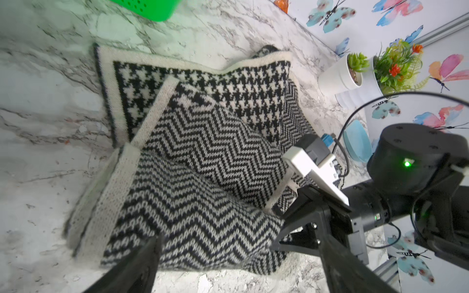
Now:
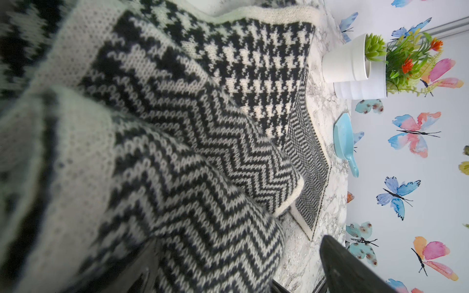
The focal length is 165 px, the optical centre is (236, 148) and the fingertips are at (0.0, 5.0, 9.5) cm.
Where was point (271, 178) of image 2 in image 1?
[264, 159]
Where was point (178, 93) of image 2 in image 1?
[202, 112]
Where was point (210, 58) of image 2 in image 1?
[220, 92]
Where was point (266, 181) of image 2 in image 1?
[260, 162]
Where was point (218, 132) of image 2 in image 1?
[224, 129]
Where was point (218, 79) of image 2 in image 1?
[225, 102]
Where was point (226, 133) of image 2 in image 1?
[229, 130]
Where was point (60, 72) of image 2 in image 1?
[157, 109]
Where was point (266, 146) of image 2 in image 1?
[256, 138]
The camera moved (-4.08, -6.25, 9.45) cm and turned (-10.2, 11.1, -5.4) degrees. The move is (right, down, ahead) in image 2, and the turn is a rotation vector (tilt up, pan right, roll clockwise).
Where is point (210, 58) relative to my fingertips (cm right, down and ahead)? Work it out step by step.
In image 1: (220, 92)
Lens distortion: small
Corrected for the turn = (220, 92) rotated by (10.2, -11.1, 5.4) degrees = (191, 51)
Shift in x = 191 - 210 = -19 px
Pixels from centre = 191 - 236 = -45 px
Depth = (focal length × move right - pixels from centre × move ahead) / shift = (165 × (-4.08) - (-45) × 9.45) / (-19) = (-673.2 - (-425.25)) / (-19) = -247.95 / (-19) = 13.0 cm
Right of the camera ≈ -2.1 cm
Down from the camera ≈ -6.7 cm
Offset = (right, down, depth) - fingertips = (-2.1, -6.7, 13.0) - (0.0, 5.0, 9.5) = (-2.1, -11.7, 3.5) cm
If I closed now, would that point be between the fingertips? no
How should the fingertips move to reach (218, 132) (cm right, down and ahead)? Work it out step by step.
In image 1: (224, 129)
Lens distortion: small
Corrected for the turn = (224, 129) rotated by (10.2, -11.1, 5.4) degrees = (193, 94)
Shift in y = 94 - 132 = -38 px
Pixels from centre = 94 - 148 = -54 px
Depth = (focal length × move down - pixels from centre × move ahead) / shift = (165 × (-6.25) - (-54) × 9.45) / (-38) = (-1031.25 - (-510.3)) / (-38) = -520.95 / (-38) = 13.7 cm
Right of the camera = (x - centre x) × depth / focal length = (218 - 236) × 13.7 / 165 = -1.5 cm
Down from the camera = (y - centre y) × depth / focal length = (132 - 148) × 13.7 / 165 = -1.3 cm
Offset = (right, down, depth) - fingertips = (-1.5, -1.3, 13.7) - (0.0, 5.0, 9.5) = (-1.5, -6.3, 4.2) cm
If I closed now, would that point be between the fingertips? no
